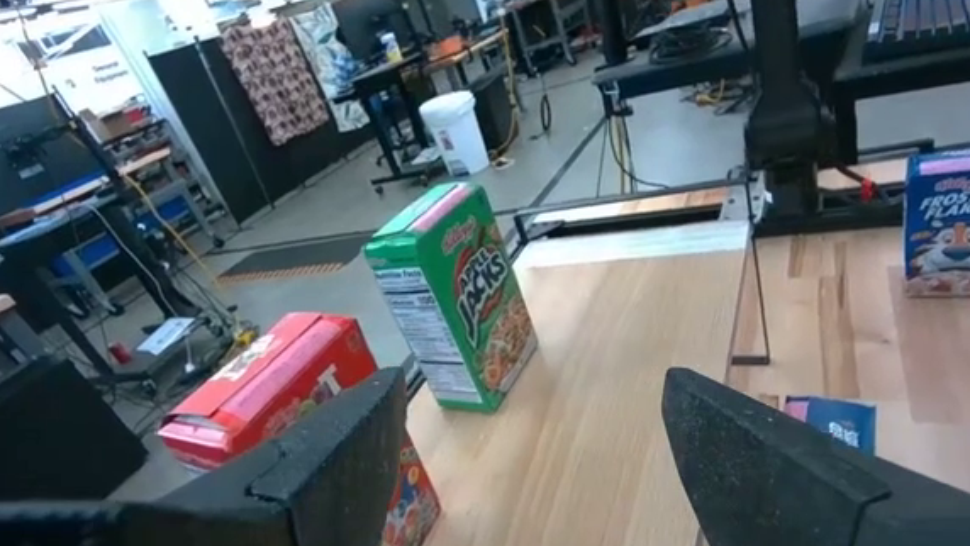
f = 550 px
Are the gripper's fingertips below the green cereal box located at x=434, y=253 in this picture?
Yes.
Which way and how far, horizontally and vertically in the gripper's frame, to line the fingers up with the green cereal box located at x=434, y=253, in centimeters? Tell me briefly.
It's 3.8 centimeters left and 2.4 centimeters down.
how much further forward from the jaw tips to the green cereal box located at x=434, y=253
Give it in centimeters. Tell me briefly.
The green cereal box located at x=434, y=253 is 18.5 centimeters ahead.
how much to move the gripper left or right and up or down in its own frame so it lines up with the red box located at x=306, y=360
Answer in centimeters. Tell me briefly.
Shift 7.9 centimeters left and 3.9 centimeters down.
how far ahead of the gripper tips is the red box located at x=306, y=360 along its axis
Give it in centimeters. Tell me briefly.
8.9 centimeters.
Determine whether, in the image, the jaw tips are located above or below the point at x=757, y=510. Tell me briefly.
In the image, the jaw tips are above the point at x=757, y=510.
